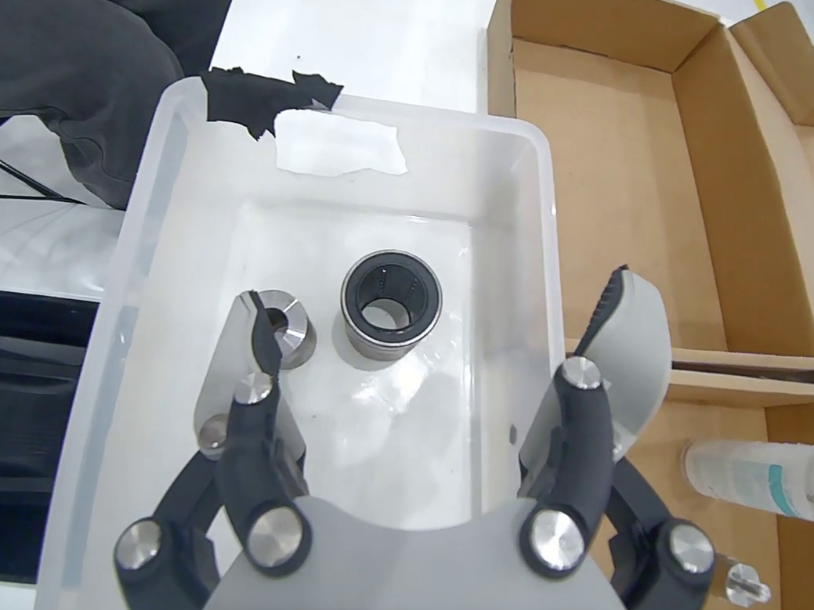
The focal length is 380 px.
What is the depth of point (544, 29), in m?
0.350
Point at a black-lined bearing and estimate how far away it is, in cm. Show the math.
Pixel: (399, 277)
Edges: (354, 265), (420, 339)
Size in the image = sqrt((420 - 354)**2 + (339 - 265)**2) = 99 px
True size ~ 5.1 cm
Distance = focal length * true size / size in the image = 380 * 5.1 / 99 = 19.6 cm
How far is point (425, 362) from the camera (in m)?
0.254
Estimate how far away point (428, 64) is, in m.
0.338
